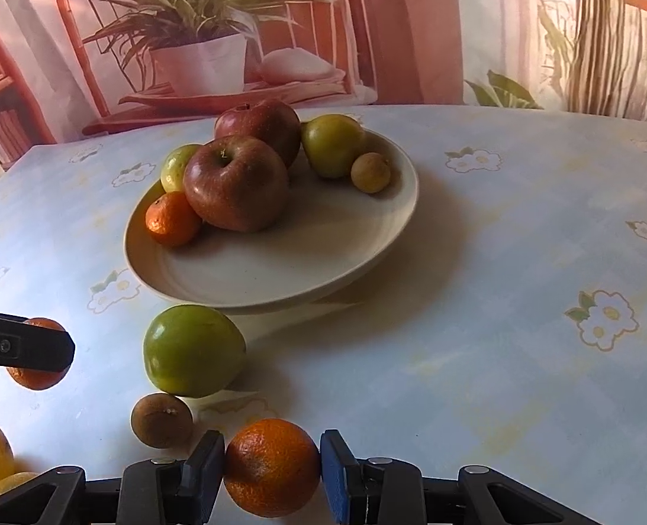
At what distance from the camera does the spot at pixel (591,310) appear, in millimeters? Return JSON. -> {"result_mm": 214}
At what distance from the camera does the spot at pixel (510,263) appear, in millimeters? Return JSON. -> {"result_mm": 246}
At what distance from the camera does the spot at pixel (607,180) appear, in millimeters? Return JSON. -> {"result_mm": 296}
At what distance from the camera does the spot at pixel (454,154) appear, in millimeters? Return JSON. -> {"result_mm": 339}
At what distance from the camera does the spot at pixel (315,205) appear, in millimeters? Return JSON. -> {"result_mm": 304}
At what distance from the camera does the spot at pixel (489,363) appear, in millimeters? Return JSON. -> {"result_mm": 202}
